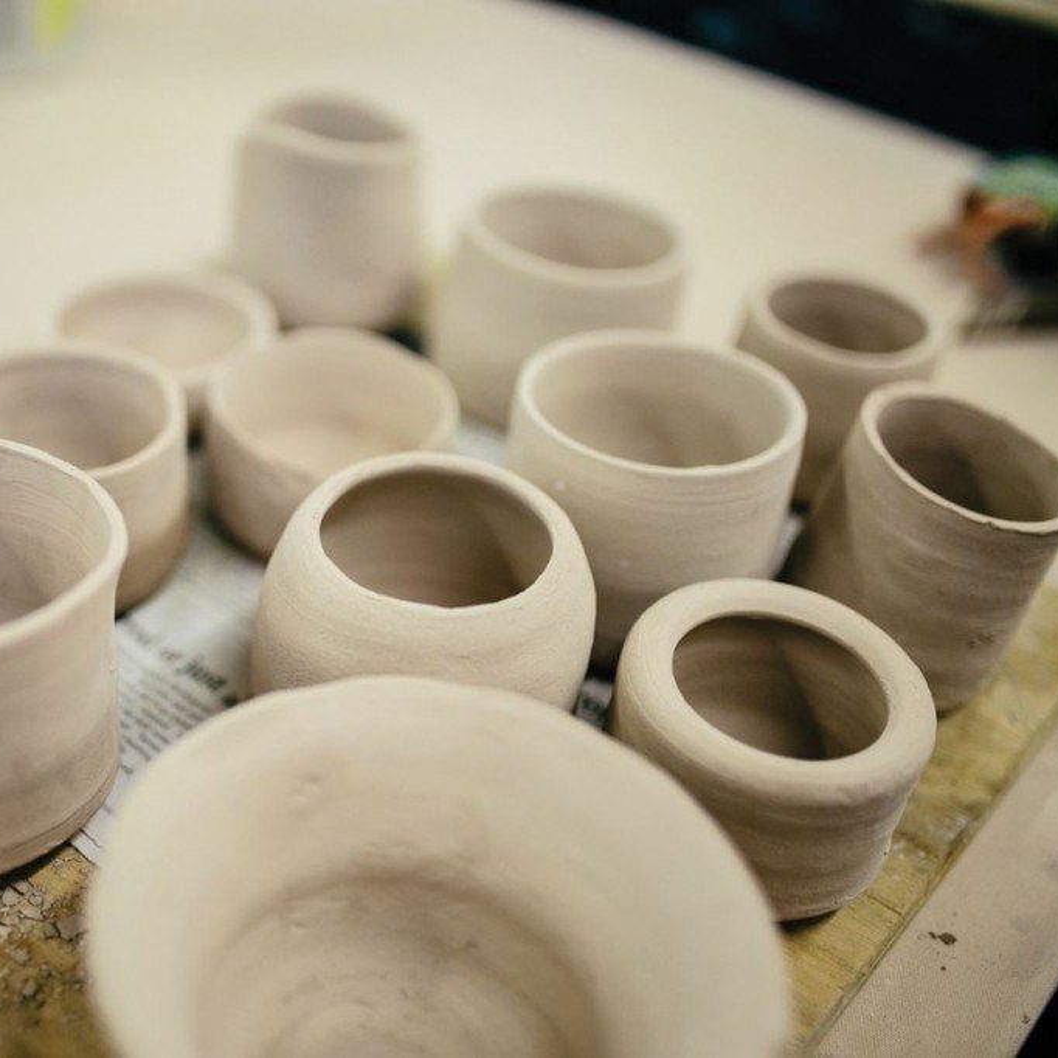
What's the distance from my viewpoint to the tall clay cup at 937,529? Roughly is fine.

approx. 44 cm

